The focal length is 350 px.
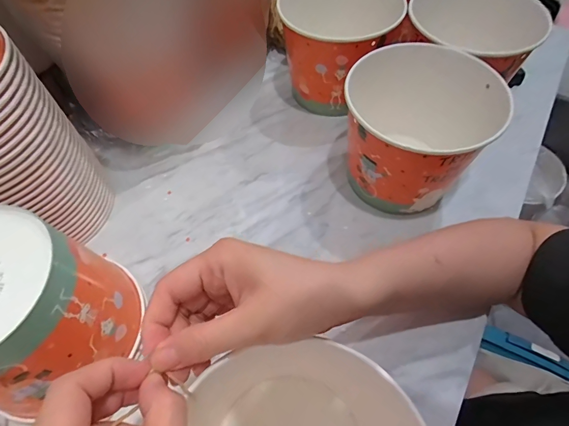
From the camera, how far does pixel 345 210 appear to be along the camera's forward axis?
0.45 metres

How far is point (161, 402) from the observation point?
18.0cm

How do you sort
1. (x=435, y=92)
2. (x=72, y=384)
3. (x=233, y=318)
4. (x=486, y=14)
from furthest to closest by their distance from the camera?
(x=486, y=14) → (x=435, y=92) → (x=233, y=318) → (x=72, y=384)

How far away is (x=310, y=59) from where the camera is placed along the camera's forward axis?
456 mm

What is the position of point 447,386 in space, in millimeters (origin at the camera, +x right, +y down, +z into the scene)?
(155, 165, 336)

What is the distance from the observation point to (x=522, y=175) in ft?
1.53

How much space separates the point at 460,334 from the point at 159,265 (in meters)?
0.34

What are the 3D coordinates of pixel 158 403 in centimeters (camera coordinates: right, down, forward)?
(-6.4, 9.7, 18.0)

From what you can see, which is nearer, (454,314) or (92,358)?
(92,358)

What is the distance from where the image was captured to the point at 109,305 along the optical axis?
0.32m

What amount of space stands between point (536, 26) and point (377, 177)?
32.1cm

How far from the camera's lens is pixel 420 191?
0.39 meters

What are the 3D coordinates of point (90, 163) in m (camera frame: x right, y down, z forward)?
(-0.230, -0.058, 0.420)

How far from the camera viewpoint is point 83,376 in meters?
0.17

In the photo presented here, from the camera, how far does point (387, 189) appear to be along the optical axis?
1.303 ft

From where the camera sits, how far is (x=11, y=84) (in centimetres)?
30.1

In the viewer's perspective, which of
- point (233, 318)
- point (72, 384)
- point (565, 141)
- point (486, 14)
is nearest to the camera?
point (72, 384)

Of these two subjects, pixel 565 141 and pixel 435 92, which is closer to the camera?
pixel 435 92

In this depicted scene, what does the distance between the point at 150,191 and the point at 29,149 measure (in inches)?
5.99

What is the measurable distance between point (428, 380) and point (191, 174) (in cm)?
37.0

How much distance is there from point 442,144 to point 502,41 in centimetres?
22.7

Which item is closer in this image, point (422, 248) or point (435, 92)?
point (422, 248)

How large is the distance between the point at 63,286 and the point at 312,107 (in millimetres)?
409
